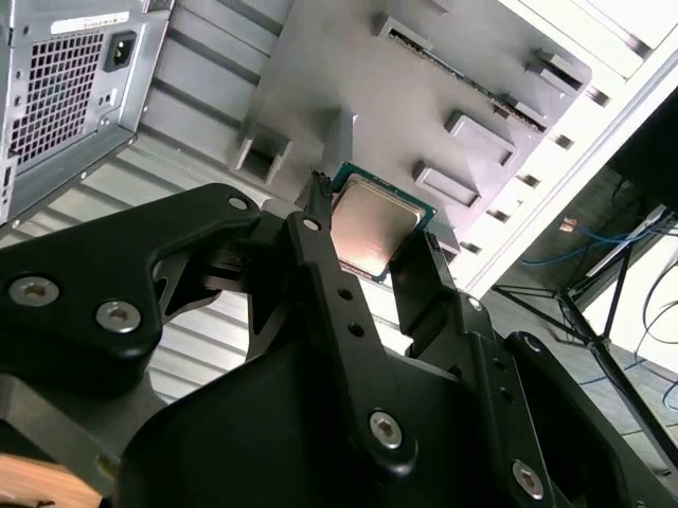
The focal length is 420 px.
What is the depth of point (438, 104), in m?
0.323
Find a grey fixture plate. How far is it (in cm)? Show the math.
Location: (333, 64)
Edge pixels: (265, 72), (546, 133)
Span in pixels = √((546 − 265)² + (133 − 72)²) = 288 px
Real span ≈ 21.5 cm
Distance = focal length × real span / span in pixels = 420 × 21.5 / 288 = 31.4 cm
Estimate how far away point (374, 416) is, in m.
0.065
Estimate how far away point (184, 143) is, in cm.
35.0
